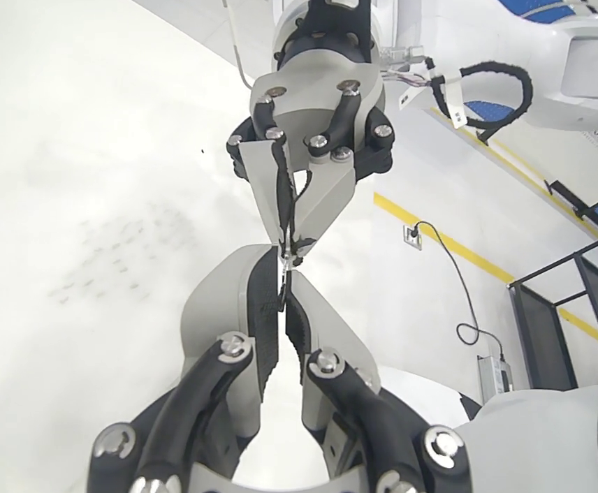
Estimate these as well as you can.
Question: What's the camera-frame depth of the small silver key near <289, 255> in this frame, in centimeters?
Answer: It's roughly 13.9 centimeters from the lens.

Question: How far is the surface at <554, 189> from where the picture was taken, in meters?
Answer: Estimated at 3.573 meters.

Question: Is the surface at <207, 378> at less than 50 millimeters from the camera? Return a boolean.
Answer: false

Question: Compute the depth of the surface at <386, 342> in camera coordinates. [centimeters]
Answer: I'd estimate 133.0 centimeters.

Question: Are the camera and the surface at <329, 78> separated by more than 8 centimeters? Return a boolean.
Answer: true

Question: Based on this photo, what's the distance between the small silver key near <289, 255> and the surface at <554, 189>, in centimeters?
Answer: Close to 439.9 centimeters.

